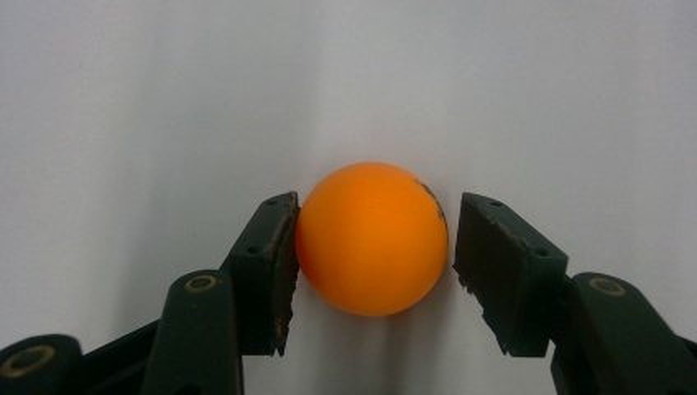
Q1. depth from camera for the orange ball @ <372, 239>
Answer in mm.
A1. Roughly 72 mm from the viewpoint.

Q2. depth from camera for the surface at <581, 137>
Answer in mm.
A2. Roughly 120 mm from the viewpoint.

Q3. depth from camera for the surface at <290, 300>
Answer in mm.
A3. Roughly 84 mm from the viewpoint.

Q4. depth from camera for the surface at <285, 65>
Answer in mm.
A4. Roughly 130 mm from the viewpoint.

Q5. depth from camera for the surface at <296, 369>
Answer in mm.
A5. Roughly 117 mm from the viewpoint.

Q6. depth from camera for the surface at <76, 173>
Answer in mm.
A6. Roughly 129 mm from the viewpoint.

